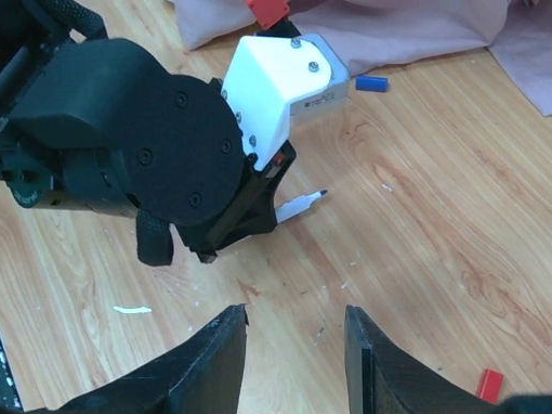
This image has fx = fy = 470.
Pushing it away from the image centre, which direction does the pink cloth at (529, 43) go: right or left?
[A] right
[B] left
Answer: [A]
To carry the red cap at (489, 384) over to the blue cap at (370, 83), should the arm head toward the right side of the frame?
[A] no
[B] yes
Answer: [A]
Suppose I mirror this picture across its horizontal axis. Would the pink cloth at (529, 43) then appear on the left or right?
[A] left
[B] right
Answer: [B]
Reading the picture as a north-up map, is the blue cap at (370, 83) further south than the red cap at (489, 384)?
[A] yes
[B] no
Answer: [B]
Which way should I slide the crop box to centre the red cap at (489, 384), right or left?
[A] right
[B] left
Answer: [A]
